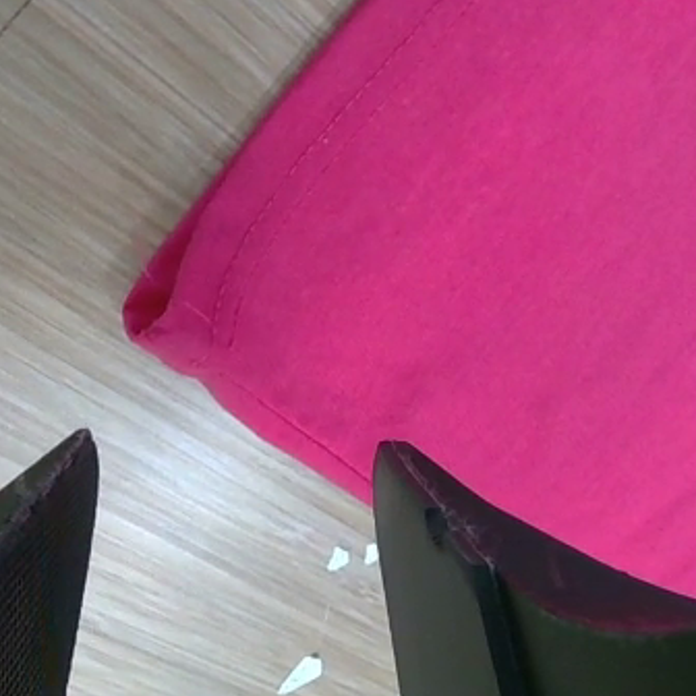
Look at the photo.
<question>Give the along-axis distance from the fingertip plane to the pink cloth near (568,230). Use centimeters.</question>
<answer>about 7.8 cm</answer>
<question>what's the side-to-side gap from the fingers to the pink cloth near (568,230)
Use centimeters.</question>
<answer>right 8.5 cm</answer>
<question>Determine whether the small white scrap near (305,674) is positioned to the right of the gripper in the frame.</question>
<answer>yes</answer>
